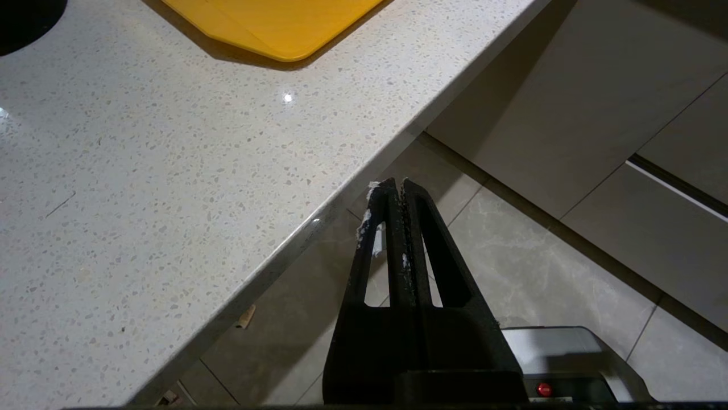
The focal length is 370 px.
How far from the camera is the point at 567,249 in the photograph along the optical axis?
114.6 cm

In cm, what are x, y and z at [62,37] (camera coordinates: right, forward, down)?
(-29.8, 35.9, -16.8)

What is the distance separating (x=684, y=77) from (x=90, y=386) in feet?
2.81

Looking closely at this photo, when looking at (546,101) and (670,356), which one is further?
(670,356)

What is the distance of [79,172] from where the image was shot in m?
0.29

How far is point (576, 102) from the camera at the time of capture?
78.0 cm

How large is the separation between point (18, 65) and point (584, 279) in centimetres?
128.7

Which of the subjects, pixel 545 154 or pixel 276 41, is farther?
pixel 545 154

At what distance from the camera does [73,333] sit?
24.0 cm

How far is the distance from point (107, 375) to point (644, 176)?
954 mm

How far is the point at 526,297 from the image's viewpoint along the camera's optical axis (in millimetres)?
1087

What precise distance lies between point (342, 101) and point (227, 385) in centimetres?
99.4

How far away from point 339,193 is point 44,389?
225 mm

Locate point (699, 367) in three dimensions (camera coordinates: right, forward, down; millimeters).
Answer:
(892, 982, 423)

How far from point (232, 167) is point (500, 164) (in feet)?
3.21

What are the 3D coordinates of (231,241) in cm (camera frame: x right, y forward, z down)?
(-9.7, 26.5, 2.3)

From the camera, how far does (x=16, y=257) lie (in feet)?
0.86

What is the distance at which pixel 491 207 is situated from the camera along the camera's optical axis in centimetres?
122.7

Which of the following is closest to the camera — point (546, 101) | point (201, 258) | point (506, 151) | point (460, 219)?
point (201, 258)

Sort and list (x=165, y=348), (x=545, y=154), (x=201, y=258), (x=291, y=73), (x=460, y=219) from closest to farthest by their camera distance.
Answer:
(x=165, y=348) → (x=201, y=258) → (x=291, y=73) → (x=545, y=154) → (x=460, y=219)

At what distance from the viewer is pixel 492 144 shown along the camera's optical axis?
108.0cm

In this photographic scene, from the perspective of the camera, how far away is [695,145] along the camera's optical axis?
66.6 centimetres

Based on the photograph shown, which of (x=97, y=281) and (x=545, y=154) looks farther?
(x=545, y=154)
